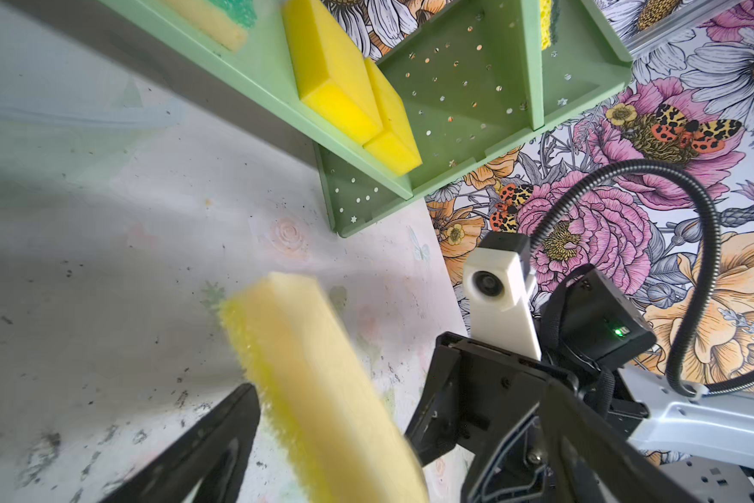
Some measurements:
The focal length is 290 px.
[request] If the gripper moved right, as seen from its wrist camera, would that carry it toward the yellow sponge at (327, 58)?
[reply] No.
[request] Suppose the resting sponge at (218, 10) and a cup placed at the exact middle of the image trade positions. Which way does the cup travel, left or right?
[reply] Left.
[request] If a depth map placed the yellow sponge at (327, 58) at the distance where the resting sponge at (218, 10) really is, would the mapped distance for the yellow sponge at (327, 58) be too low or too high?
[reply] Too low.
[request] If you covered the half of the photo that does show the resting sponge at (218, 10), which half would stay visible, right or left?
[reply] Right.
